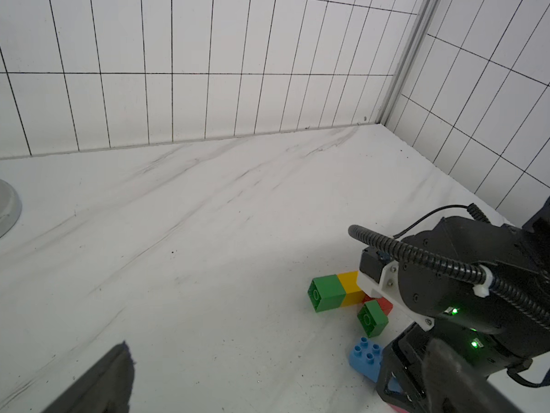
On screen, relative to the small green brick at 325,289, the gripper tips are lower.
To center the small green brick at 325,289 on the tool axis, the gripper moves 8.1 cm right and 22.4 cm down.
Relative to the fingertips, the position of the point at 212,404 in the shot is lower.
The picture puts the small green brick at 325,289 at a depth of 41.7 cm.
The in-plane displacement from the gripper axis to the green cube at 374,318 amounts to 14.0 cm right and 24.2 cm down.
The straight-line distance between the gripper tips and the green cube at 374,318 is 35.5 cm.
